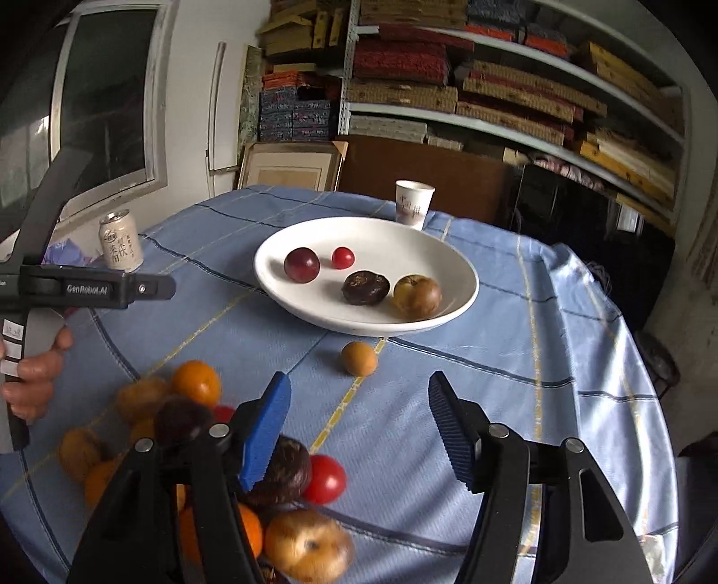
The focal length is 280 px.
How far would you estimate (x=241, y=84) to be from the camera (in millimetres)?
1122

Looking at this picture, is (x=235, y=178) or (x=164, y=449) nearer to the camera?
(x=164, y=449)

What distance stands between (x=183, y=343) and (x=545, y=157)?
4.927 ft

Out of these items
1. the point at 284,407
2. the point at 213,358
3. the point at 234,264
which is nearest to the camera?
the point at 284,407

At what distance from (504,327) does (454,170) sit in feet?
3.592

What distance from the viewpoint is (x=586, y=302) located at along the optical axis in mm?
346

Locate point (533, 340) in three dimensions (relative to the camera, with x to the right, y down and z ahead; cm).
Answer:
(19.7, 3.8, 27.0)

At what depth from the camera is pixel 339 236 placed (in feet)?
1.308

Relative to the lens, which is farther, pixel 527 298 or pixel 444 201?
pixel 444 201

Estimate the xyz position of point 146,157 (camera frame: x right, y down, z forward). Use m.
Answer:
(-1.090, -0.755, 0.924)

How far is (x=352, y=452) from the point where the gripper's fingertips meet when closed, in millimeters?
69

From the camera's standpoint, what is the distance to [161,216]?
1103 mm

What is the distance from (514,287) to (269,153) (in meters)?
1.480

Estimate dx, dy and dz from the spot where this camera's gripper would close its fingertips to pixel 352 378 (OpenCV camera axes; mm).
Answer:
(-8, 21, 85)

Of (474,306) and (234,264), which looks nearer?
(474,306)

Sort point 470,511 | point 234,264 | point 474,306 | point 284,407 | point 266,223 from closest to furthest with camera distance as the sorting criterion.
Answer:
point 284,407 < point 470,511 < point 474,306 < point 234,264 < point 266,223

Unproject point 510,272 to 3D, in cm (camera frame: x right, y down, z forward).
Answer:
(24.7, -5.7, 40.8)

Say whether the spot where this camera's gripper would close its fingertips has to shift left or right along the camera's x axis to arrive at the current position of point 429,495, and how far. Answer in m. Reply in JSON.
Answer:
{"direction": "right", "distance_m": 0.042}

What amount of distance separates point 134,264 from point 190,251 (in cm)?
9.7

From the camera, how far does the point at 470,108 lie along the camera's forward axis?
94.7cm

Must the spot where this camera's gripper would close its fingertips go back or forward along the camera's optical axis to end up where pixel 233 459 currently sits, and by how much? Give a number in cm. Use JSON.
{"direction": "back", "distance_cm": 6.6}

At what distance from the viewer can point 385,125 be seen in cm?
117.1

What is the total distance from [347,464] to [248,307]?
18.9cm

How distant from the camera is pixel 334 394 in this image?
0.200 m

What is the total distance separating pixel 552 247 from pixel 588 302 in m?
0.257

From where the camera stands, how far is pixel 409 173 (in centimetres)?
120.5

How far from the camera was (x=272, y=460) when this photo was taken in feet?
0.368
